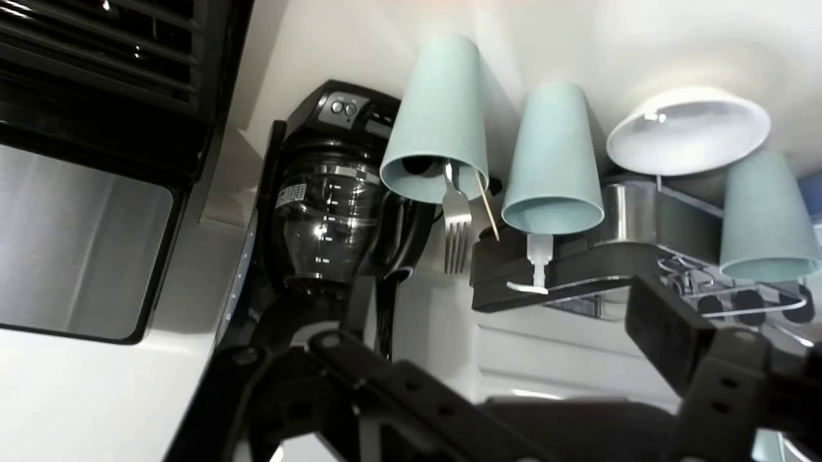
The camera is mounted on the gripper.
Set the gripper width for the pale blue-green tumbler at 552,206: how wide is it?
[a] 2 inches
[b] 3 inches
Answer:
[b]
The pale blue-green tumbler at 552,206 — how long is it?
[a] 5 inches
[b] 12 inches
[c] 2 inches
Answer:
[a]
